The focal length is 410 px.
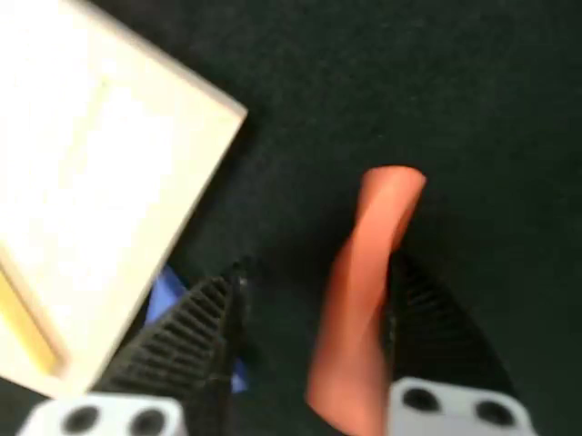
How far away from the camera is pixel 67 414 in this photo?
73 millimetres

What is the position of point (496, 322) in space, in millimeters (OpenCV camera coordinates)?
(65, 35, 129)

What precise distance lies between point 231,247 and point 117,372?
0.153 feet

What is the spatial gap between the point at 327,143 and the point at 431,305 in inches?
1.87

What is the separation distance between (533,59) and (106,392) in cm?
11.5

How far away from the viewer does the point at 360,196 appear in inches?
4.41

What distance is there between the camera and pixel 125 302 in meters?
0.124

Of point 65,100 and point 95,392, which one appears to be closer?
point 95,392

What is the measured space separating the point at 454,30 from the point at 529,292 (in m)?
0.079

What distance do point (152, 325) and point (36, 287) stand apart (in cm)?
5.2

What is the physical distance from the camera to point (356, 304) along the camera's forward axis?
11.1 centimetres

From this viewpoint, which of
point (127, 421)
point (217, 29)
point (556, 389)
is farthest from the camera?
point (556, 389)

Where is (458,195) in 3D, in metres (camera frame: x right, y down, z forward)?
(0.046, -0.004, 0.111)

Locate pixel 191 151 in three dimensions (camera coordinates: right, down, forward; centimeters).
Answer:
(-2.3, -1.5, 10.3)

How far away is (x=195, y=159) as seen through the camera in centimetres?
10.4

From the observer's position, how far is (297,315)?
0.430 feet

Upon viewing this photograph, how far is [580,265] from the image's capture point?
119 millimetres

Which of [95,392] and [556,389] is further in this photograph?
[556,389]

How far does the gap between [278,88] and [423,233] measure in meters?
0.057

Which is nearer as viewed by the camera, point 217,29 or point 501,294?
point 217,29

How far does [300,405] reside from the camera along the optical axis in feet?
0.491

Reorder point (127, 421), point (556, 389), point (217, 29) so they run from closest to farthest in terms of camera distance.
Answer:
point (127, 421) → point (217, 29) → point (556, 389)

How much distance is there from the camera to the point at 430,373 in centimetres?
8.1
